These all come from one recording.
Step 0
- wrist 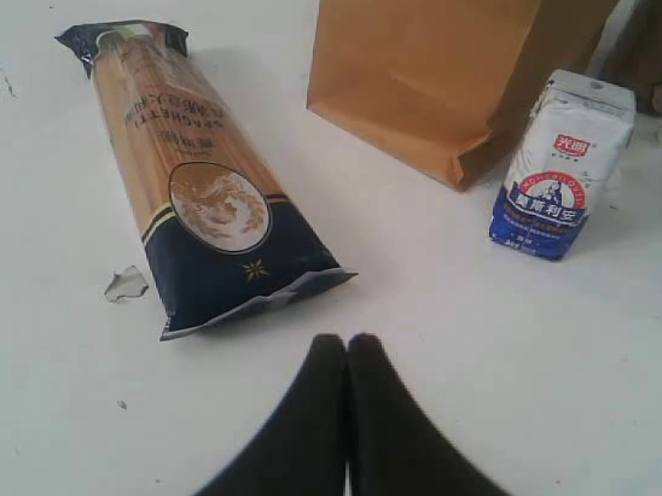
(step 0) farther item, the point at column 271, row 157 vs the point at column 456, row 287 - The point at column 271, row 157.
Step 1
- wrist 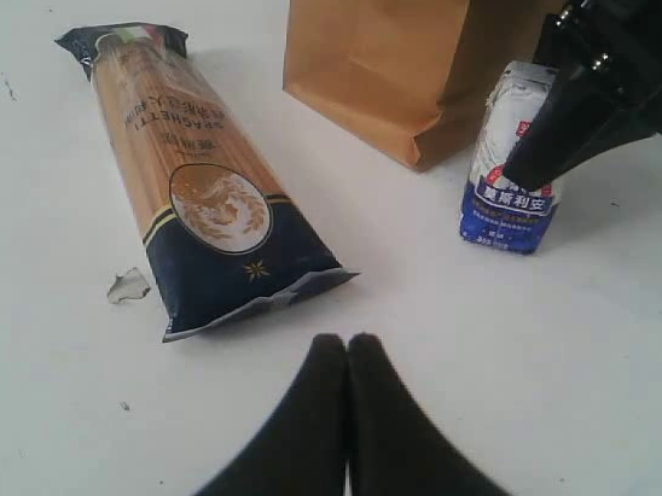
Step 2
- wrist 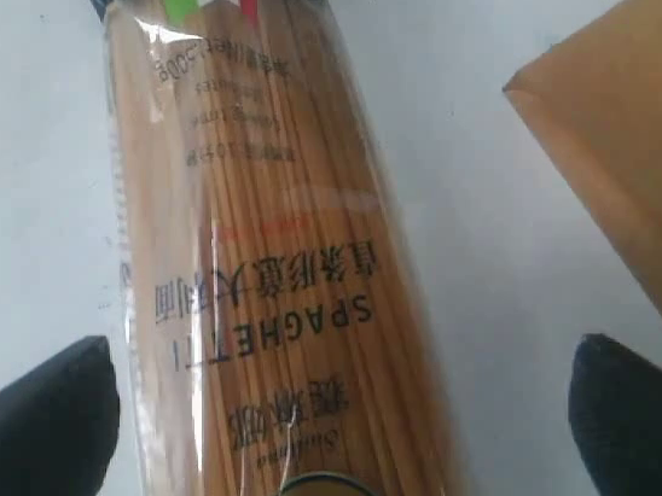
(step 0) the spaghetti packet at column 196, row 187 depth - 328 mm.
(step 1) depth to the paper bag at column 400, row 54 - 372 mm.
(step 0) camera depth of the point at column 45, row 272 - 309 mm.
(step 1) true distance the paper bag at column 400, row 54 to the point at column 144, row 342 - 230 mm.
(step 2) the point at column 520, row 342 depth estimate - 203 mm.
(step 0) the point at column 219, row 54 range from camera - 496 mm.
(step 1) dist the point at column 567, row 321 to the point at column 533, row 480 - 100 mm.
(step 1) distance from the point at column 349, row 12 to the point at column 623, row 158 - 243 mm.
